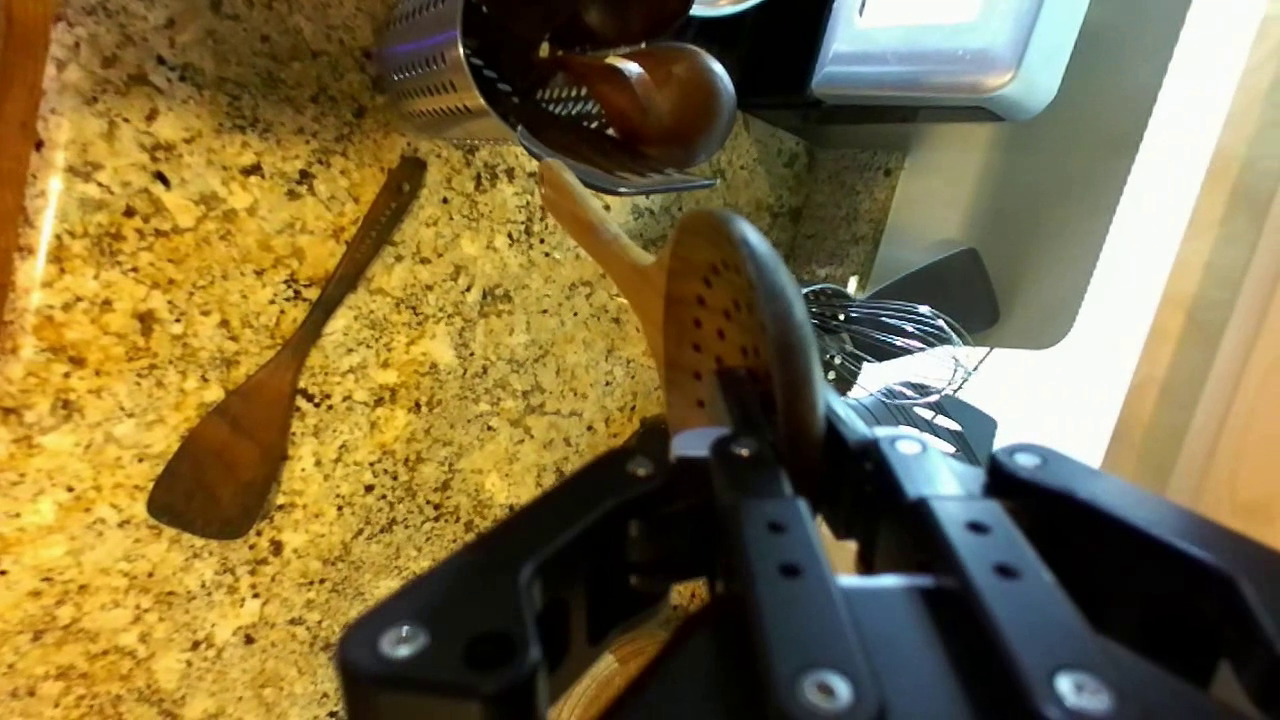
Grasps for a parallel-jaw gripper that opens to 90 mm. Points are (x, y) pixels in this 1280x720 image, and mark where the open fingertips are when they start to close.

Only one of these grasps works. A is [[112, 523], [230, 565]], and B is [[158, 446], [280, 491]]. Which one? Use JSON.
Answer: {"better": "B", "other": "misses"}

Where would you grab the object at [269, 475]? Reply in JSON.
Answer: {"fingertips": [[149, 464], [270, 503]]}

